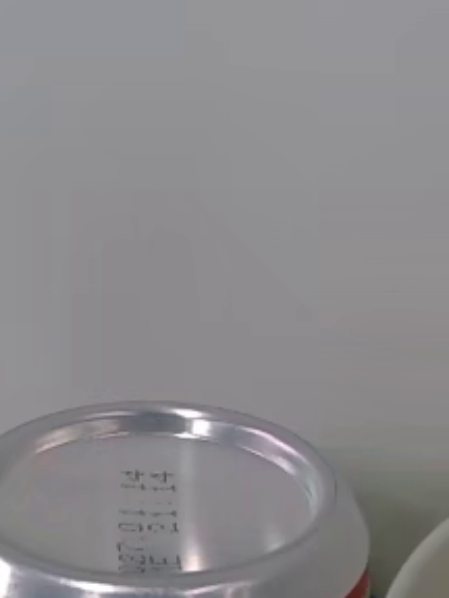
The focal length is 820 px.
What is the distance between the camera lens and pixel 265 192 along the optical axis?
349 millimetres

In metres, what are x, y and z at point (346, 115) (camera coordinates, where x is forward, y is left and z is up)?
(0.330, -0.047, 0.072)

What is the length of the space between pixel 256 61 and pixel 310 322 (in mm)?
116

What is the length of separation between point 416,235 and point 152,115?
120 millimetres

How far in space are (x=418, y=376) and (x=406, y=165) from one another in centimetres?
9.6

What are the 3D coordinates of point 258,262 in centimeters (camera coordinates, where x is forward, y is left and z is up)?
(36.3, -1.4, 1.6)

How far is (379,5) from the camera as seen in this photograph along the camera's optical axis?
1.019 ft

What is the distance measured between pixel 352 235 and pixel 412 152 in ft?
0.137

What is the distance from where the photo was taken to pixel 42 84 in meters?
0.344

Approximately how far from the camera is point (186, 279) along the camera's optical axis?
37.3cm

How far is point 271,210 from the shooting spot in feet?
1.156

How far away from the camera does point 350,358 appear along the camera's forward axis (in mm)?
373

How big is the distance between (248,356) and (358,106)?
0.124 meters

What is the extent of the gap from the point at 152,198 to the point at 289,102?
0.234 feet

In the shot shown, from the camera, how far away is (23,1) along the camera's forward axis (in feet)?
1.090

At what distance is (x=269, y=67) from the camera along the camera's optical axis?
12.92 inches

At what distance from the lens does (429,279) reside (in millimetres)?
350

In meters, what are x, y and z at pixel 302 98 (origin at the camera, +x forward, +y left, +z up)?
(0.331, -0.030, 0.080)
